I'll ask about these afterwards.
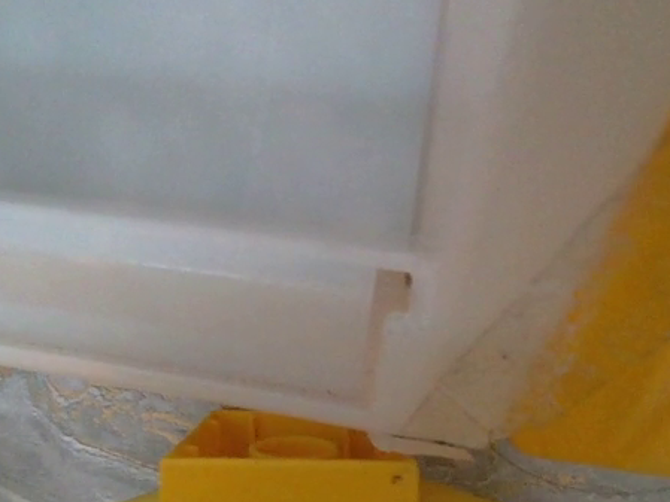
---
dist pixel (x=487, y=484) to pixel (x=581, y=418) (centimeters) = 4.7
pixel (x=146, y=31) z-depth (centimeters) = 10.6
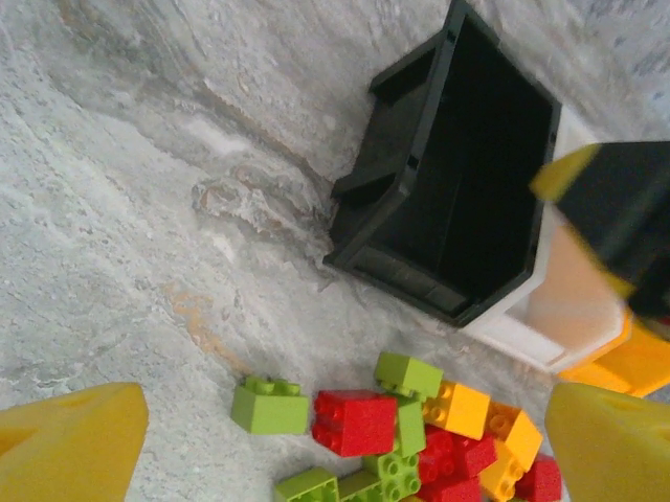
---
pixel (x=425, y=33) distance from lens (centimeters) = 34.7
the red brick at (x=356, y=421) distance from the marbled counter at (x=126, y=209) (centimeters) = 17.3
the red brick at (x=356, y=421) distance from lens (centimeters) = 23.8
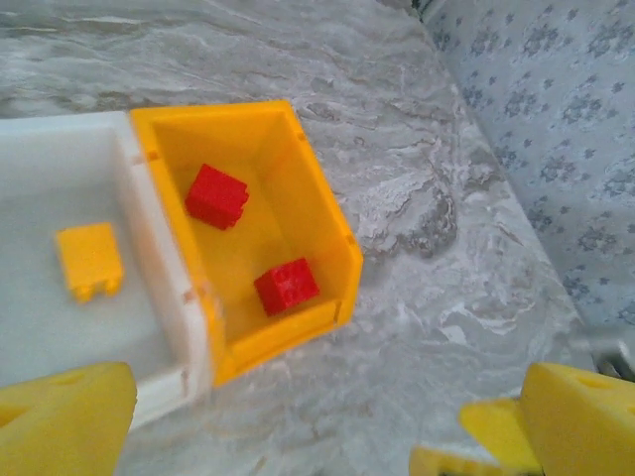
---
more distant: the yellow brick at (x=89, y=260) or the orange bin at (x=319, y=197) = orange bin
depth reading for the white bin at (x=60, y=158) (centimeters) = 23.9
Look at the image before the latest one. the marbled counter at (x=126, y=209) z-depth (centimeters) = 21.2
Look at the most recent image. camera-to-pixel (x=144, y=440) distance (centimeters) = 25.1
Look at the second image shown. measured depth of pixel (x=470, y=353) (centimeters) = 34.0
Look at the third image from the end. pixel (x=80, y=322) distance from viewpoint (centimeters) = 6.6
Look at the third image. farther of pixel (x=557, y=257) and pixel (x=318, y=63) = pixel (x=557, y=257)
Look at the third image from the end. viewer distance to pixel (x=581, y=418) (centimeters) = 5.7
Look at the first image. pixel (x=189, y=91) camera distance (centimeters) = 10.4
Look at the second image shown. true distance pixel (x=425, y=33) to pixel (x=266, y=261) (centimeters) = 24.5
